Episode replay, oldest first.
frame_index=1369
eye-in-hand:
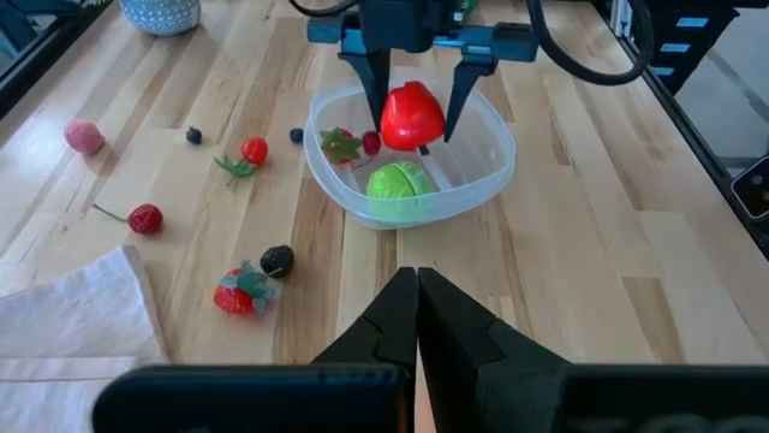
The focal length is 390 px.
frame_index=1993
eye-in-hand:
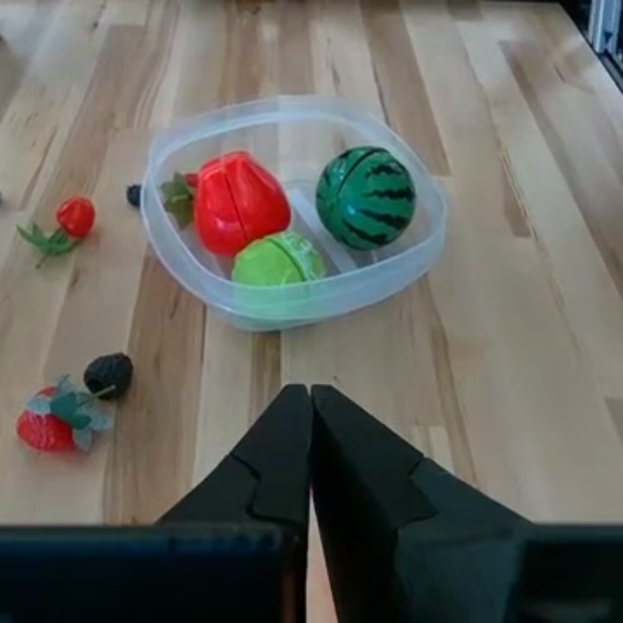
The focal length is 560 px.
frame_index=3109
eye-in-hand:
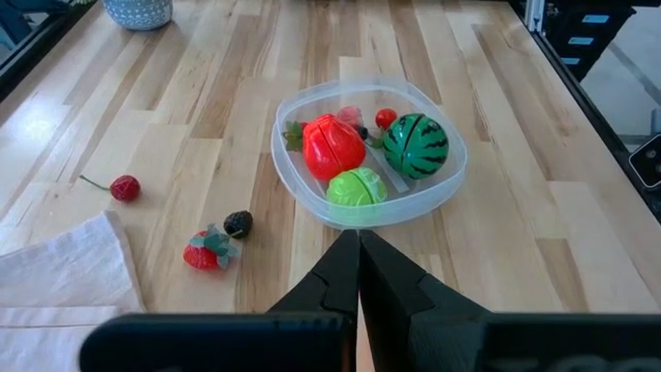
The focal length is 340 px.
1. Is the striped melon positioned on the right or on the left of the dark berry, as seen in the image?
right
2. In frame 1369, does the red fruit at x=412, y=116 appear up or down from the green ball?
up
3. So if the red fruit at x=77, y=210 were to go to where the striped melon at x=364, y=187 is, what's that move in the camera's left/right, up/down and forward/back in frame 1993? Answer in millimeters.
right: 179, up: 4, back: 45
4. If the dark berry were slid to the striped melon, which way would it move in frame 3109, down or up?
up
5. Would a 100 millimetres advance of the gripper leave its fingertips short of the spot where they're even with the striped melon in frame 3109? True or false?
true
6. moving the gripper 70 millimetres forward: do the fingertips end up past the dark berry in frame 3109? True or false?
false
